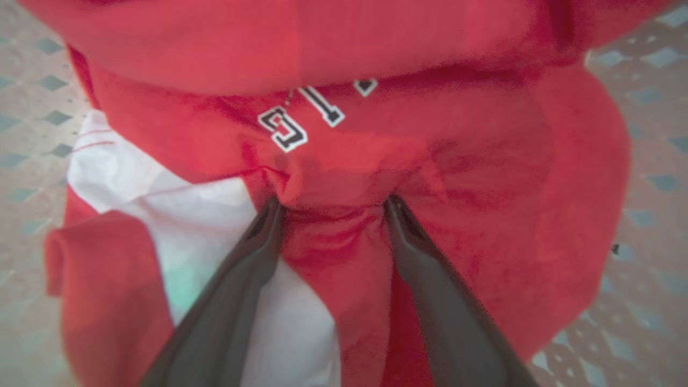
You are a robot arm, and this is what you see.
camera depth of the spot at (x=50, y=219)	105 mm
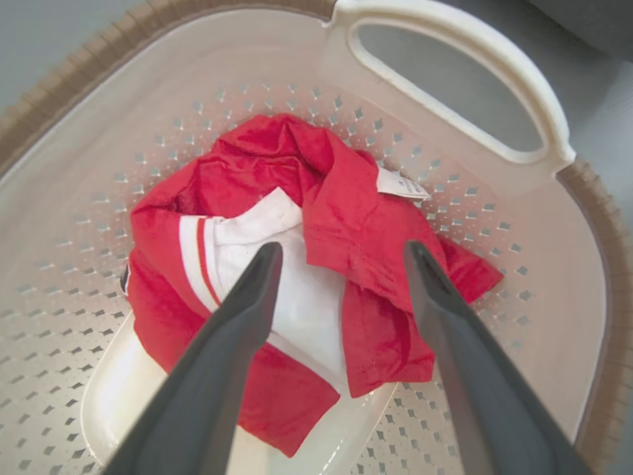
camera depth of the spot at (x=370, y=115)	167 mm
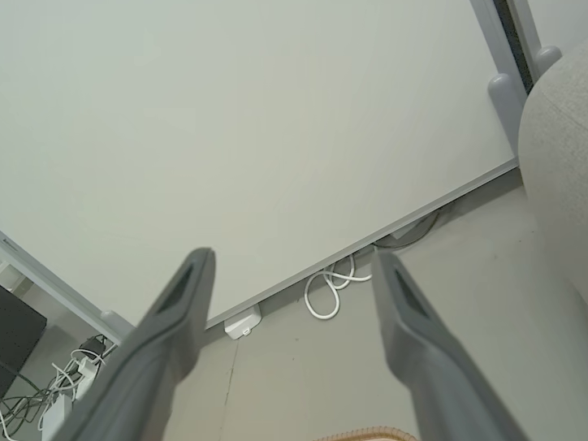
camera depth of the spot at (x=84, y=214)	810 mm
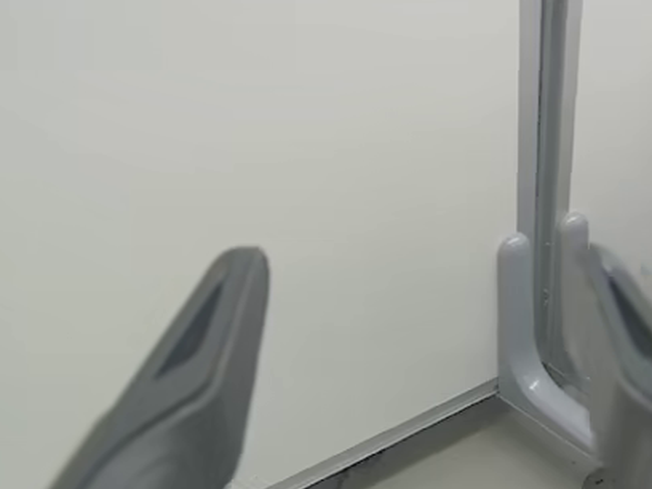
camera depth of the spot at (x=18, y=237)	551 mm
